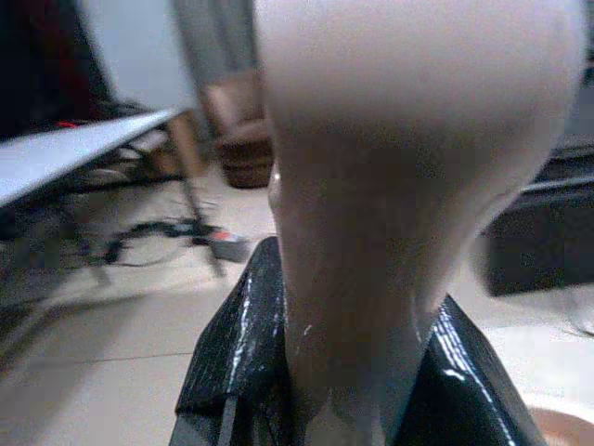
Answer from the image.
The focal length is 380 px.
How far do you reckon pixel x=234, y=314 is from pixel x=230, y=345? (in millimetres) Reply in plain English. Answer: I'd say 7 mm.
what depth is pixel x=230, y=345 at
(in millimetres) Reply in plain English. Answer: Roughly 60 mm from the viewpoint.
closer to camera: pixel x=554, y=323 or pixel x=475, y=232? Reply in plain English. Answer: Pixel x=475, y=232 is closer to the camera.
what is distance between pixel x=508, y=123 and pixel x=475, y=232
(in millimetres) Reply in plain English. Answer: roughly 22 mm
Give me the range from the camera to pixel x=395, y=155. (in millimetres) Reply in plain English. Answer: The camera is 46 mm from pixel x=395, y=155.
